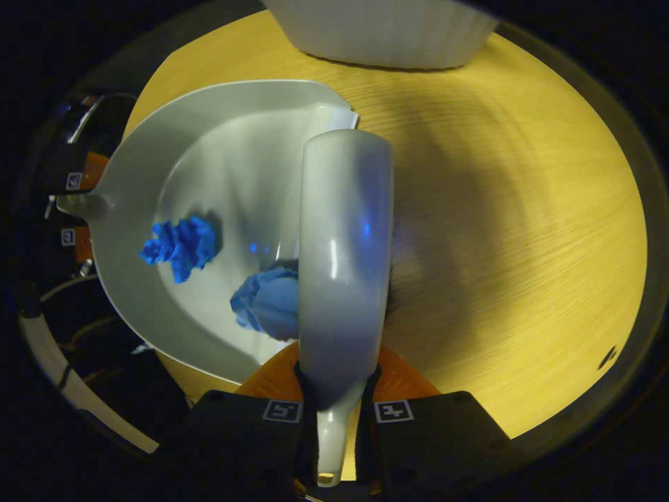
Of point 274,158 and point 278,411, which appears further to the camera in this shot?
point 274,158

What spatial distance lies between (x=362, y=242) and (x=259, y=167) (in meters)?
0.114

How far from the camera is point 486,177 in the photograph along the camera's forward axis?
12.0 cm

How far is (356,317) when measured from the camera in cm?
8.6

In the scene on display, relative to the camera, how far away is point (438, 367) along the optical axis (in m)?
0.147

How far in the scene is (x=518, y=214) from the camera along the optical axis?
119 millimetres

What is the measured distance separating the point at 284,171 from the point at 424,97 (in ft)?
0.401

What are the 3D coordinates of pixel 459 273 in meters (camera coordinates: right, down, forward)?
(0.084, 0.017, 0.134)

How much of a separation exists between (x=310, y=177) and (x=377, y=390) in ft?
0.356

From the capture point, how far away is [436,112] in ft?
0.385

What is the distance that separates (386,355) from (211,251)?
0.153 m

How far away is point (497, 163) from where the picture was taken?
0.381 ft

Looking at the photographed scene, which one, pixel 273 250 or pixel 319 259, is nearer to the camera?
pixel 319 259

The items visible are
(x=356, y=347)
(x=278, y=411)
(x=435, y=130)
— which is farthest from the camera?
(x=435, y=130)

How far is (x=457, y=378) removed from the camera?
5.77 inches

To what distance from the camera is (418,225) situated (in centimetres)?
13.4

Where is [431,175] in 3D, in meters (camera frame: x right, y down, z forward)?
(0.062, -0.055, 0.127)
